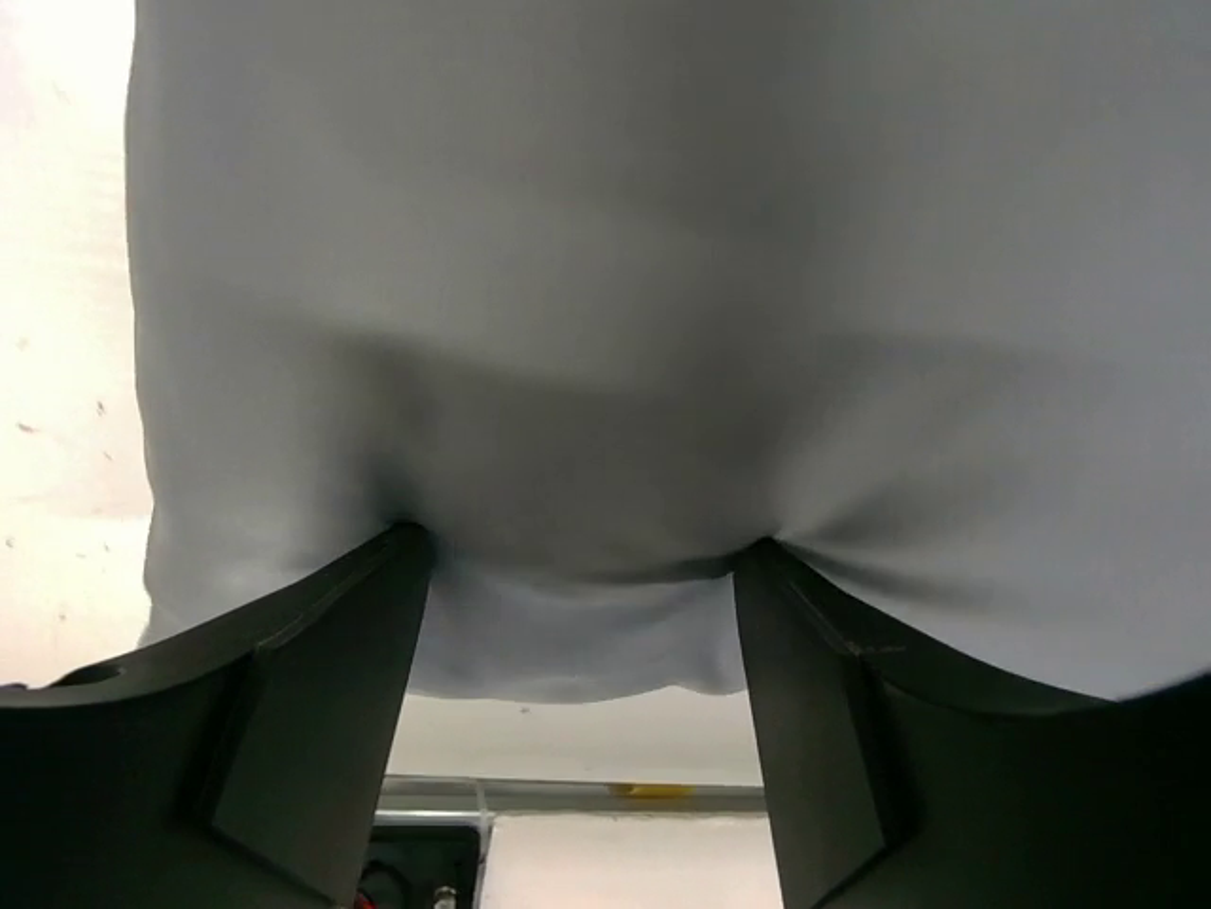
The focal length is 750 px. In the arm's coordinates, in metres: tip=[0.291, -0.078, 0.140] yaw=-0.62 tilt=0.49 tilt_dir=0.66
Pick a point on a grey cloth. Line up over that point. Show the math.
Grey cloth: at (615, 292)
Spot straight below the gripper: (579, 541)
Error right in the image ≈ 0.007 m
Error up in the image ≈ 0.050 m
Image right, in the arm's axes = (cos(yaw), sin(yaw)) = (cos(-0.62), sin(-0.62)) = (0.814, -0.581)
Image up, in the arm's axes = (-sin(yaw), cos(yaw)) = (0.581, 0.814)
Move = error right × image right + error up × image up = 0.007 × (0.814, -0.581) + 0.050 × (0.581, 0.814) = (0.035, 0.037) m
New position = tip + move = (0.291, -0.078) + (0.035, 0.037) = (0.326, -0.041) m
Length of the move = √(0.035² + 0.037²) = 0.051 m
Lined up before the move (within 0.02 m)? 0.051 ≥ 0.02, so no
